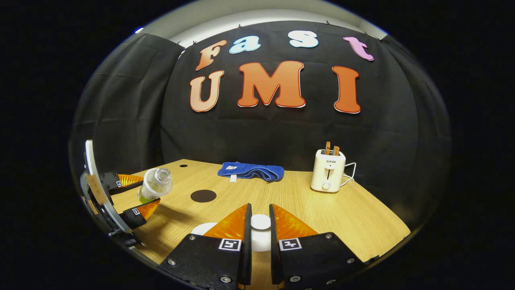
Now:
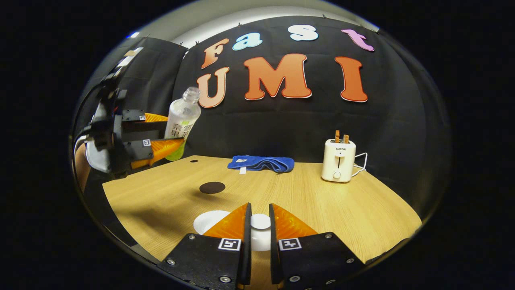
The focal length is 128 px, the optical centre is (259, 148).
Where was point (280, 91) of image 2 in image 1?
[274, 100]
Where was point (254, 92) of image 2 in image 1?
[247, 98]
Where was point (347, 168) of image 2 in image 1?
[336, 179]
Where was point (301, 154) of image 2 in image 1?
[291, 162]
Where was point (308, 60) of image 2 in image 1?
[305, 68]
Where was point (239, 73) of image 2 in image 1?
[234, 78]
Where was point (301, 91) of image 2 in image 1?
[295, 100]
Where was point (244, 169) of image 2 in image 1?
[234, 177]
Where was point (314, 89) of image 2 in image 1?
[308, 99]
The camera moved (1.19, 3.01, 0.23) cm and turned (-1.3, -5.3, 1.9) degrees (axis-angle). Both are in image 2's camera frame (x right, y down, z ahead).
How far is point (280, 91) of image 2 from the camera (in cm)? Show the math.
Same point in image 1: (274, 100)
Lens distortion: too large to triangulate
Depth ≈ 56.4 cm
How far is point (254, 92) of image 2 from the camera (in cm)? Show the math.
Same point in image 1: (247, 98)
Lens distortion: too large to triangulate
Depth ≈ 61.7 cm
